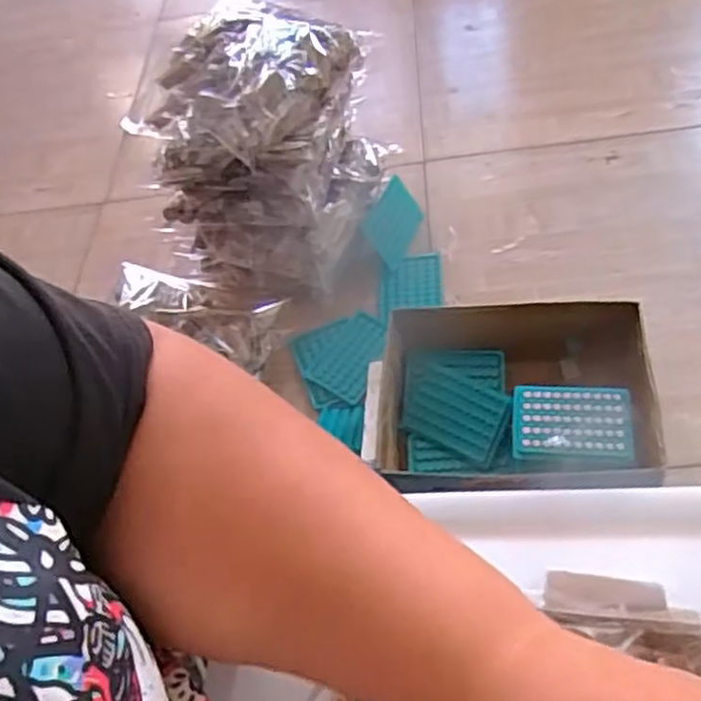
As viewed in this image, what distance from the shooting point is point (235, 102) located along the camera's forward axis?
0.887 meters

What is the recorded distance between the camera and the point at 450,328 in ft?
3.060

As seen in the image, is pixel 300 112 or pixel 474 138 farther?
pixel 474 138

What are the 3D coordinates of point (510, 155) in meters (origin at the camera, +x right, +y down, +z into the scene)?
(0.286, -0.349, 1.235)

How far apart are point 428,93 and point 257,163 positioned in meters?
0.619

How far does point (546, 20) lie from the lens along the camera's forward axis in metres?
1.443

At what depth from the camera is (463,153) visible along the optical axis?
1.258m

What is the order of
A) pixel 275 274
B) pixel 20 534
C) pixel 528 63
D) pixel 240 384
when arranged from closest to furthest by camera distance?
pixel 20 534
pixel 240 384
pixel 275 274
pixel 528 63

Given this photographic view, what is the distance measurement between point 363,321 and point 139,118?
41.8cm

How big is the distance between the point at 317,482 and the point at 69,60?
1611mm

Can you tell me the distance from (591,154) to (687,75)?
0.939ft

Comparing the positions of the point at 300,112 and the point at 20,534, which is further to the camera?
the point at 300,112

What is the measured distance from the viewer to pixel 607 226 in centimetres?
110.7

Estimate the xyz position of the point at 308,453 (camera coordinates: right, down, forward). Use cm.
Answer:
(-1.6, 3.9, 28.4)

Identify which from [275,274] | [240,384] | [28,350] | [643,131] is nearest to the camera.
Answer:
[28,350]

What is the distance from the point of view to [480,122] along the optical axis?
1.289 m

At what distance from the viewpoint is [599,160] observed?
1.199 meters

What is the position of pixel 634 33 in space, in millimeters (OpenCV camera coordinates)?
(574, -641, 1366)

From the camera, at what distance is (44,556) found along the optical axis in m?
0.218

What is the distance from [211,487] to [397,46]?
1405mm

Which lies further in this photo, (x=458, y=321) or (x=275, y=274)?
(x=275, y=274)

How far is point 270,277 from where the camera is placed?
104.9cm

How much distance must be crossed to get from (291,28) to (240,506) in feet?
2.752
